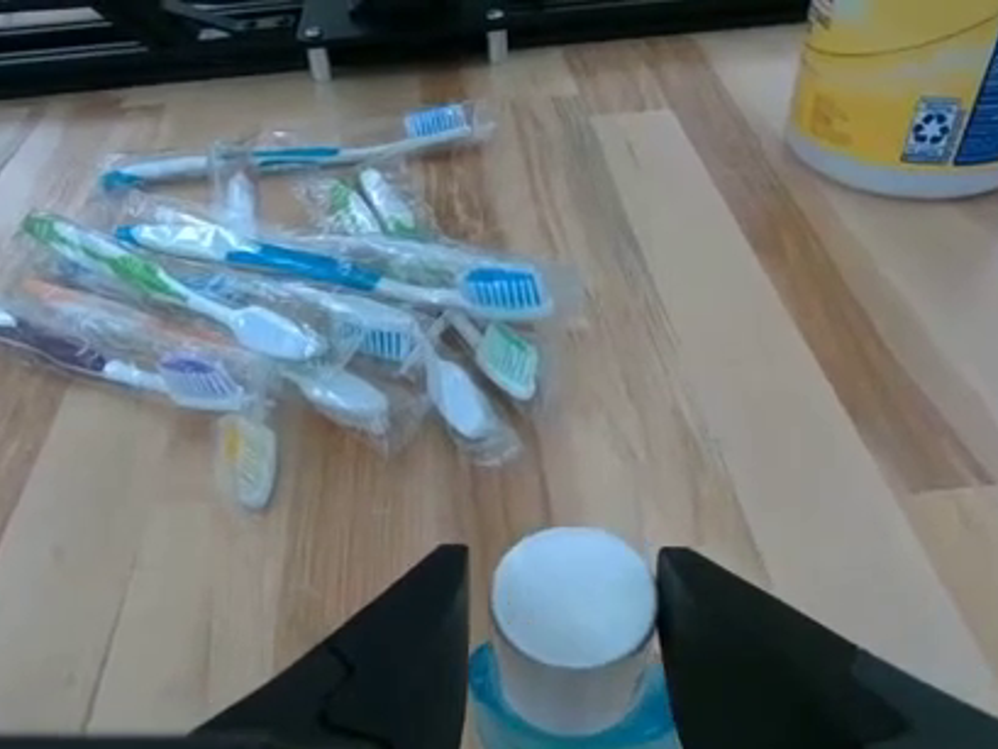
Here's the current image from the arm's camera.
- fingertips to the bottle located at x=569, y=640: Right: 0.000 m; down: 0.005 m; back: 0.007 m.
